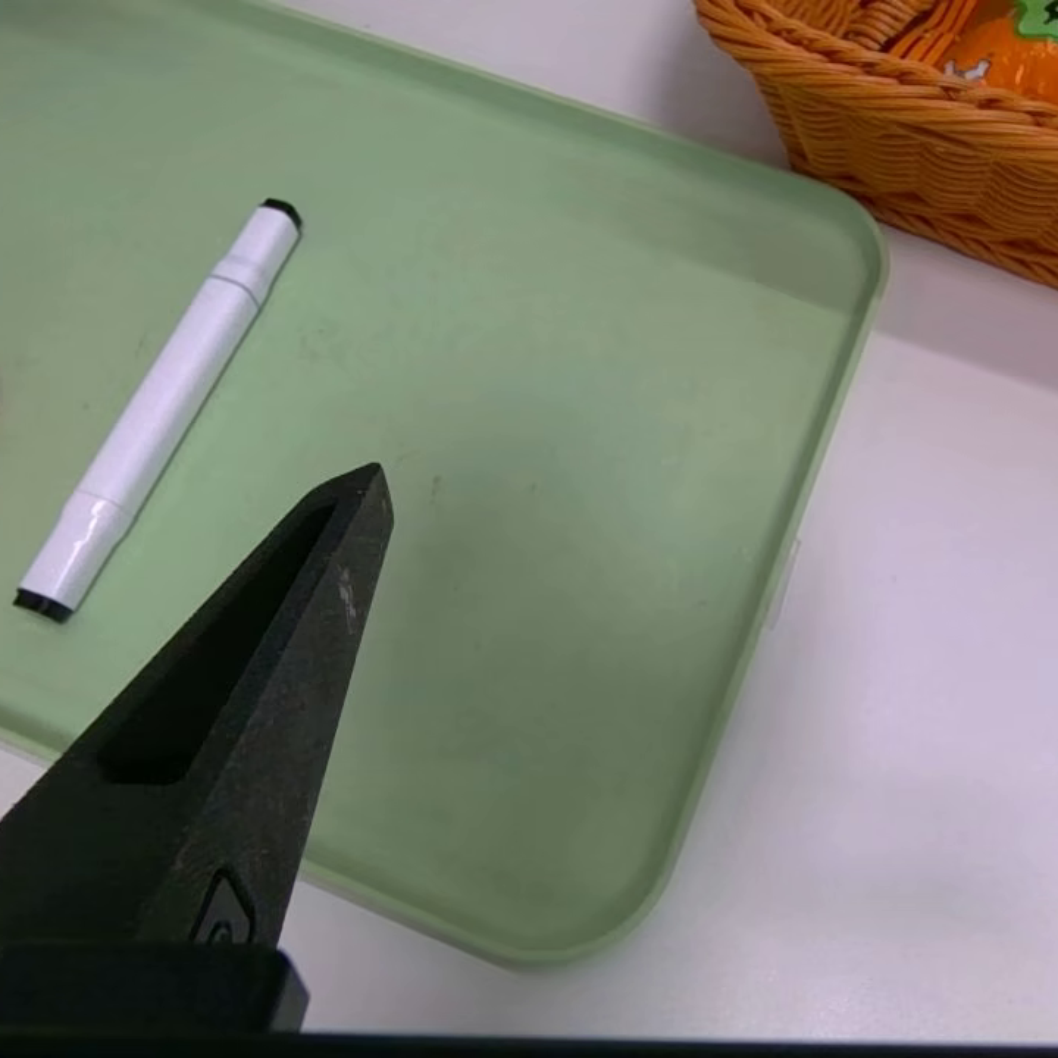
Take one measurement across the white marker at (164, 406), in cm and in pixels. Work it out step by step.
Actual size ≈ 15.0 cm
Edge pixels: (37, 611), (289, 205)
Size in pixels = √((289 − 37)² + (611 − 205)²) = 478 px
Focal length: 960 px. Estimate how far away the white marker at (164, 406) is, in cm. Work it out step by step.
Distance from the camera = focal length × actual size ÷ size in pixels = 960 × 15.0 ÷ 478 = 30.1 cm
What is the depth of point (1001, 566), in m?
0.295
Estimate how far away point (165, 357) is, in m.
0.292
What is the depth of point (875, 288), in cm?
32.4
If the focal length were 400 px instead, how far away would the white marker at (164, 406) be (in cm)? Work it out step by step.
Distance from the camera = focal length × actual size ÷ size in pixels = 400 × 15.0 ÷ 478 = 12.6 cm
